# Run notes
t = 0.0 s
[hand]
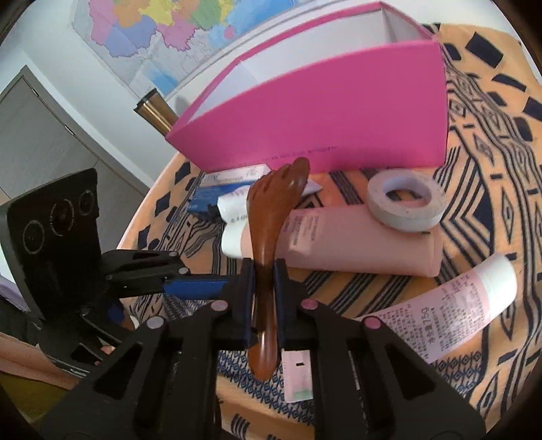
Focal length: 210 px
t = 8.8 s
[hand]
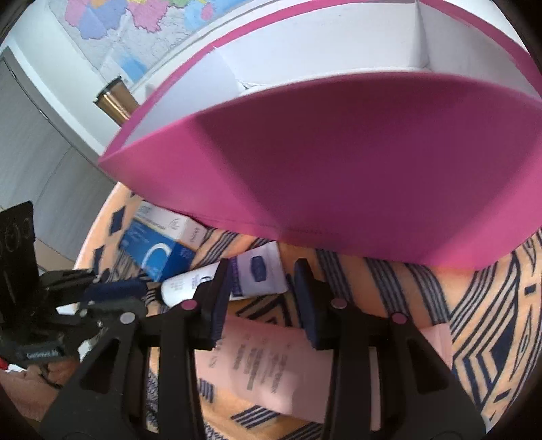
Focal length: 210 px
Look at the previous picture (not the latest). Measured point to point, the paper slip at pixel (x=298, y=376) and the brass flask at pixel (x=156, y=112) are 0.581 m apart.
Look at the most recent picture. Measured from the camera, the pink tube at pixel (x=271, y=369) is 0.076 m away.
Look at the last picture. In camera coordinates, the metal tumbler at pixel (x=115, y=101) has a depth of 0.319 m.
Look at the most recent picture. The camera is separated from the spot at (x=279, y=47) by 0.207 m.
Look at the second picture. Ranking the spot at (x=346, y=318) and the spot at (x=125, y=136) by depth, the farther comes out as the spot at (x=125, y=136).
